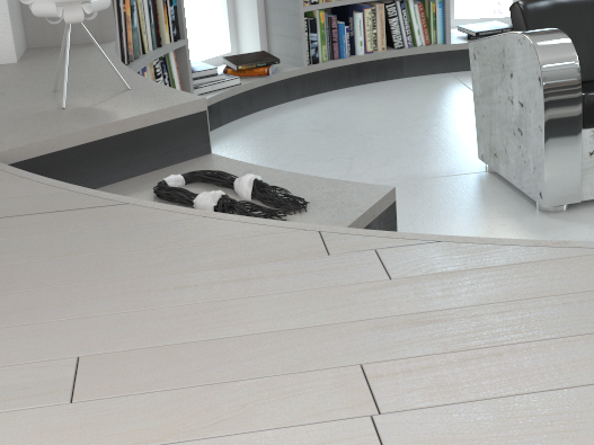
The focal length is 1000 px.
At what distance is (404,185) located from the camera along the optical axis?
13.6ft

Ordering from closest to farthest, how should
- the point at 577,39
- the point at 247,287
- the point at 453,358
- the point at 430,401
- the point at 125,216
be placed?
the point at 430,401 < the point at 453,358 < the point at 247,287 < the point at 125,216 < the point at 577,39

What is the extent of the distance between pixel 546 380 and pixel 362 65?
4.58 meters

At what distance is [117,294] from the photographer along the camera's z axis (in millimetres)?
1691

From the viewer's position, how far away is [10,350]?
153cm

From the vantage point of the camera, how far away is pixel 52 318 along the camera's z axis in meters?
1.63

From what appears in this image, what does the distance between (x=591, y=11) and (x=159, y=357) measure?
3138mm

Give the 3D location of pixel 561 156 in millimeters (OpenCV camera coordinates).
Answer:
(972, -244, 3640)

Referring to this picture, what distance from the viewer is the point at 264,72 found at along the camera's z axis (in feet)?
17.7

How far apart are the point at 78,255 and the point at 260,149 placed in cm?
294

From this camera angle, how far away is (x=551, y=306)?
5.03 ft

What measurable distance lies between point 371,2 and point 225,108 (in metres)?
1.22

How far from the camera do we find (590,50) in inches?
159

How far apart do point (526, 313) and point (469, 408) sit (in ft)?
0.92

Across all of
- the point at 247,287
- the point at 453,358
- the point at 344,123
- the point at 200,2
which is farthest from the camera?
the point at 200,2

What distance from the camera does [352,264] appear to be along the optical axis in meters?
1.74

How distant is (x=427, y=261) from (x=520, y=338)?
0.31m

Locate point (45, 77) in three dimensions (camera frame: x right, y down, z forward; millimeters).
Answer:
(-845, -489, 3353)

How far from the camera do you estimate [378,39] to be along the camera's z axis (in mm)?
5817

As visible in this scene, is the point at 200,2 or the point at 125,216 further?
the point at 200,2

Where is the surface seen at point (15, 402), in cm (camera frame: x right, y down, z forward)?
(-38, 25, 139)

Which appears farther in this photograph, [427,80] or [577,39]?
[427,80]

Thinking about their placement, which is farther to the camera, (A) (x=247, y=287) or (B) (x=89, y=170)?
(B) (x=89, y=170)
